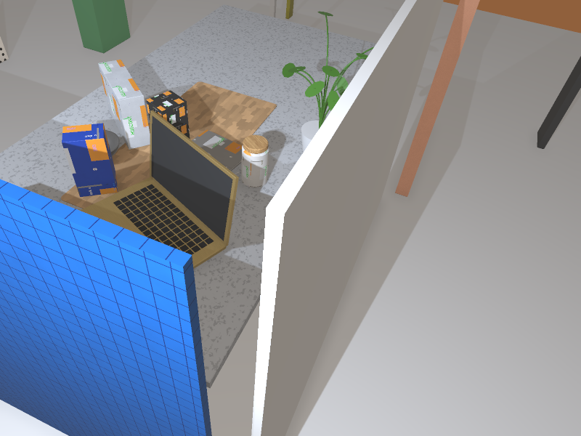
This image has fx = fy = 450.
**Along the viewing direction, how far away is the jar @ column 255, row 160?**
~1.16 meters.

**depth check: the book @ column 220, row 149 vs the laptop @ column 176, row 197, which is farther**
The book.

**What is the distance between the camera and the spot at pixel column 123, row 136?**
~1.33 meters.

**how far between the laptop @ column 176, row 197 and the spot at pixel column 441, row 192**
~1.86 meters.

**Guess how far the box @ column 90, row 159 is from the lens.**
~1.08 meters.

**What is the depth value of the spot at pixel column 143, row 172?**
~1.24 meters.

**Estimate the distance that separates the box @ column 90, row 159 and the jar @ column 255, row 160.**
~0.40 meters.

**Depth reading at the spot at pixel column 441, row 192?**
~2.60 meters.

